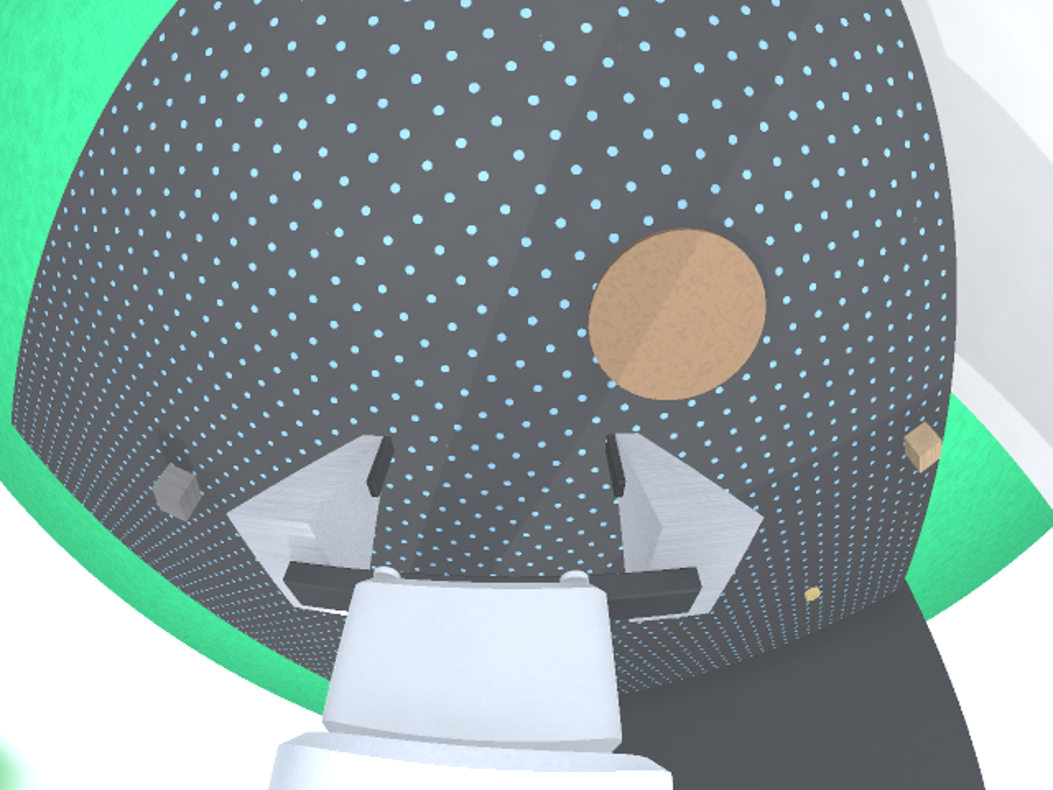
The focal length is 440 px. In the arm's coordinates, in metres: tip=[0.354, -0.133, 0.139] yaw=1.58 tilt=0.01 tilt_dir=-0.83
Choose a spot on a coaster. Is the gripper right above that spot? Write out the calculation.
Coaster: at (677, 313)
Going straight down, the gripper lands at: (511, 303)
Error right in the picture ~ 0.079 m
Error up in the picture ~ -0.003 m
Picture right, in the arm's axes = (cos(yaw), sin(yaw)) = (cos(1.58), sin(1.58)) = (-0.009, 1.000)
Picture up, in the arm's axes = (-sin(yaw), cos(yaw)) = (-1.000, -0.009)
Move = error right * picture right + error up * picture up = 0.079 * (-0.009, 1.000) + (-0.003) * (-1.000, -0.009) = (0.002, 0.079) m
New position = tip + move = (0.354, -0.133) + (0.002, 0.079) = (0.356, -0.054) m
Distance to move = sqrt(0.002**2 + 0.079**2) = 0.079 m
Lined up (within 0.02 m)? 0.079 >= 0.02, so no
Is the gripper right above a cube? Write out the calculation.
Cube: at (176, 492)
Going straight down, the gripper lands at: (511, 303)
Error right in the picture ~ -0.269 m
Error up in the picture ~ -0.128 m
Picture right, in the arm's axes = (cos(yaw), sin(yaw)) = (cos(1.58), sin(1.58)) = (-0.009, 1.000)
Picture up, in the arm's axes = (-sin(yaw), cos(yaw)) = (-1.000, -0.009)
Move = error right * picture right + error up * picture up = -0.269 * (-0.009, 1.000) + (-0.128) * (-1.000, -0.009) = (0.130, -0.268) m
New position = tip + move = (0.354, -0.133) + (0.130, -0.268) = (0.484, -0.401) m
Distance to move = sqrt(0.130**2 + (-0.268)**2) = 0.298 m
Lined up (within 0.02 m)? 0.298 >= 0.02, so no
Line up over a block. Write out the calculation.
Block: at (923, 446)
Going straight down, the gripper lands at: (511, 303)
Error right in the picture ~ 0.303 m
Error up in the picture ~ -0.089 m
Picture right, in the arm's axes = (cos(yaw), sin(yaw)) = (cos(1.58), sin(1.58)) = (-0.009, 1.000)
Picture up, in the arm's axes = (-sin(yaw), cos(yaw)) = (-1.000, -0.009)
Move = error right * picture right + error up * picture up = 0.303 * (-0.009, 1.000) + (-0.089) * (-1.000, -0.009) = (0.086, 0.304) m
New position = tip + move = (0.354, -0.133) + (0.086, 0.304) = (0.440, 0.171) m
Distance to move = sqrt(0.086**2 + 0.304**2) = 0.316 m
Already lined up (within 0.02 m)? 0.316 >= 0.02, so no
